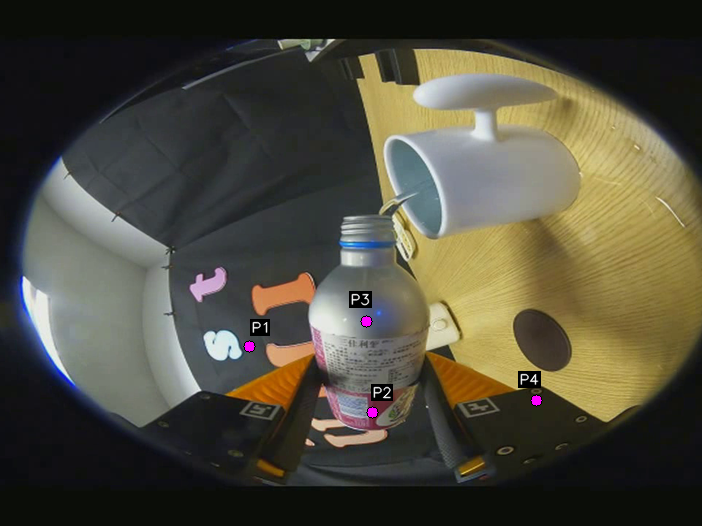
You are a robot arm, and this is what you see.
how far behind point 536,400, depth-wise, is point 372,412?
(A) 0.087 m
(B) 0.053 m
(B) 0.053 m

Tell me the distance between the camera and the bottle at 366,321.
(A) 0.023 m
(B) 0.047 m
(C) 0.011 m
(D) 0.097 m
(D) 0.097 m

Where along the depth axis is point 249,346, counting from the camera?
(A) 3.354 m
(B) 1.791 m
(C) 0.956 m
(C) 0.956 m

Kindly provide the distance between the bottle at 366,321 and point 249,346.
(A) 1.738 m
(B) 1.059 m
(B) 1.059 m

